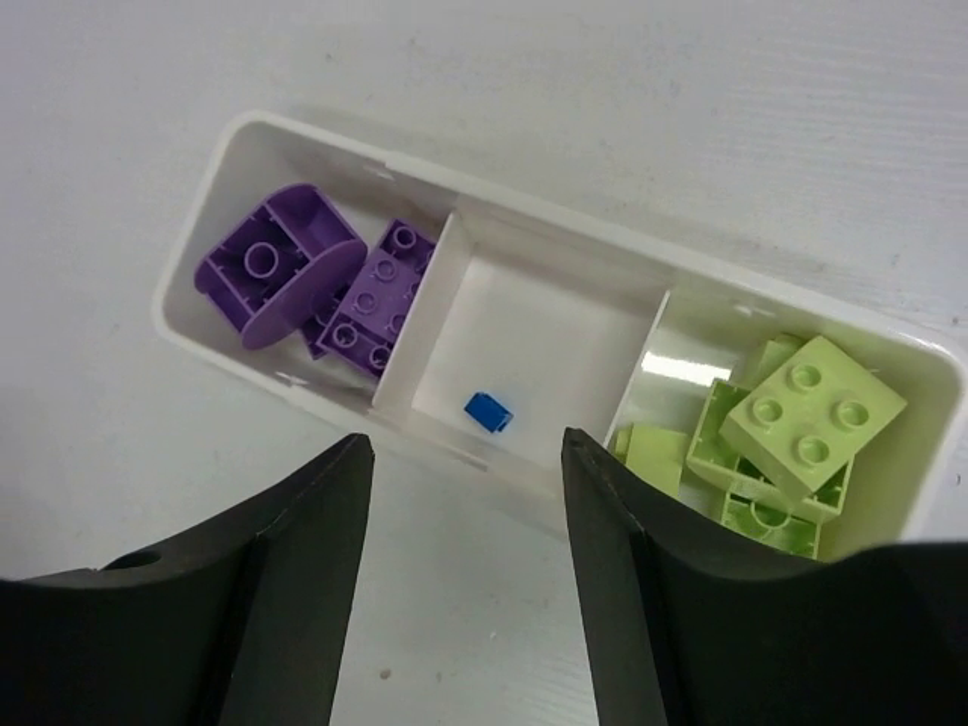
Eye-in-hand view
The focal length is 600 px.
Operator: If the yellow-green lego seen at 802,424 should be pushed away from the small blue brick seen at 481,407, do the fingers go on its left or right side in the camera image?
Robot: left
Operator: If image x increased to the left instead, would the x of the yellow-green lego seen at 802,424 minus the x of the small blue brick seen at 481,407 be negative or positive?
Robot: negative
